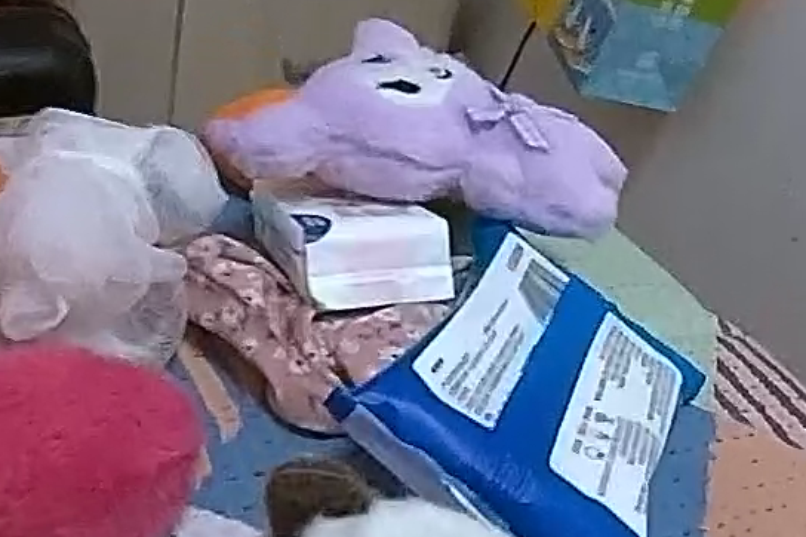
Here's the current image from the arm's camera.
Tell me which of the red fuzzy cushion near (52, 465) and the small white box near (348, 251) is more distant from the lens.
small white box
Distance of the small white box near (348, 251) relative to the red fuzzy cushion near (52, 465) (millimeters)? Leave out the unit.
111
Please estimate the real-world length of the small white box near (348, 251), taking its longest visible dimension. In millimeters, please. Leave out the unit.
55
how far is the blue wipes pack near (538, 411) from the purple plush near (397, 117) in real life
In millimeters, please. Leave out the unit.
103
